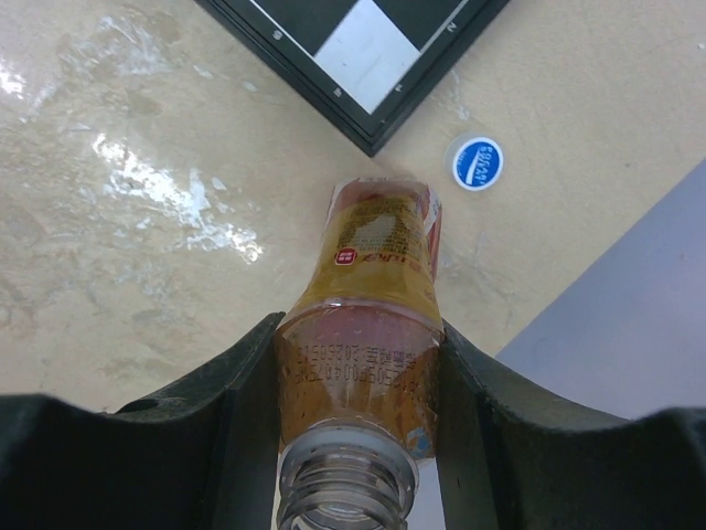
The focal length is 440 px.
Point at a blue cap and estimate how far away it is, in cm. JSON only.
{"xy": [479, 162], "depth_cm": 23.4}
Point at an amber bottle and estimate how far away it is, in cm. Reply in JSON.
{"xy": [374, 330], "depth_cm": 11.6}
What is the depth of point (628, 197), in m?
0.275
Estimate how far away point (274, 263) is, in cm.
25.5
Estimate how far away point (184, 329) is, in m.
0.265
